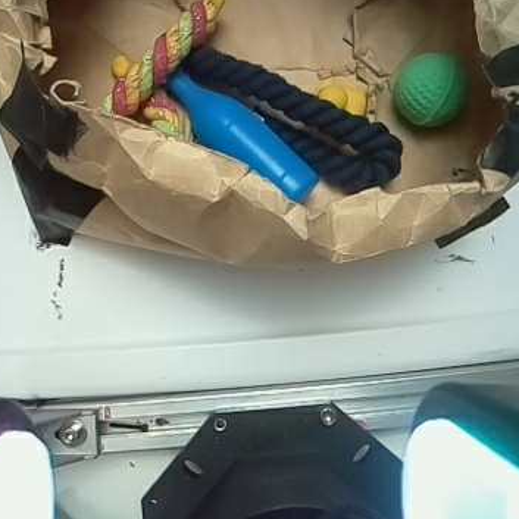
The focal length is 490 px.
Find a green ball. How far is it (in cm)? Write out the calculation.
Pixel: (431, 88)
Opposite edges: (394, 89), (466, 89)
Size in the image = 466 - 394 = 72 px
Real size ≈ 3.9 cm
Depth = focal length × real size / size in the image = 490 × 3.9 / 72 = 26.5 cm
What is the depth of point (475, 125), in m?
0.278
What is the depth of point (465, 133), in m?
0.282
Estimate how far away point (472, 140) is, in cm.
28.0
